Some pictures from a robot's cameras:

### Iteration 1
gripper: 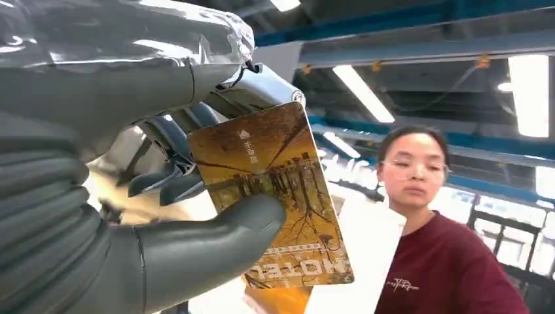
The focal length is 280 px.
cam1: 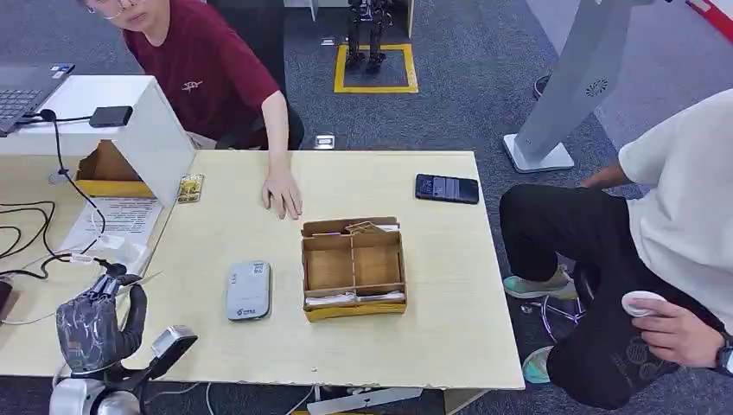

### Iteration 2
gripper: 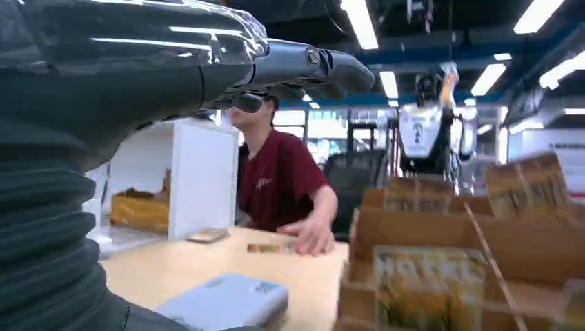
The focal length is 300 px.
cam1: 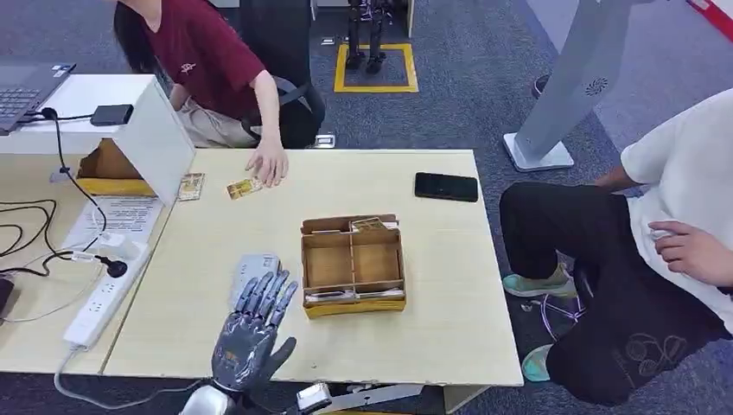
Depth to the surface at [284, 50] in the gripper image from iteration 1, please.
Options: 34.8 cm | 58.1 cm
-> 58.1 cm
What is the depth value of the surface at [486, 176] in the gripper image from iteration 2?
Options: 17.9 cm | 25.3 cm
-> 25.3 cm
